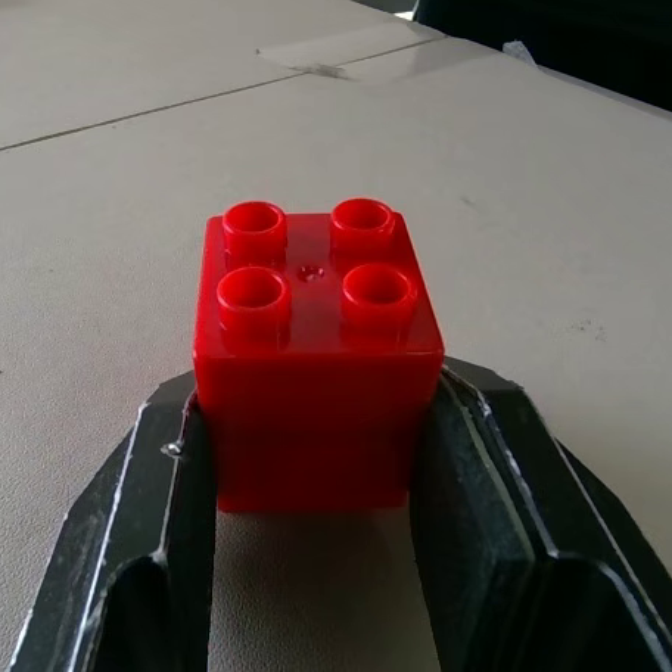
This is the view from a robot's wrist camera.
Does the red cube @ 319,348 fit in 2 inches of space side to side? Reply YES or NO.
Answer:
YES
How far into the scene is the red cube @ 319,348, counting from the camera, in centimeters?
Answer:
roughly 6.9 centimeters
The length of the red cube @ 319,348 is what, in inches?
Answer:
roughly 1.8 inches
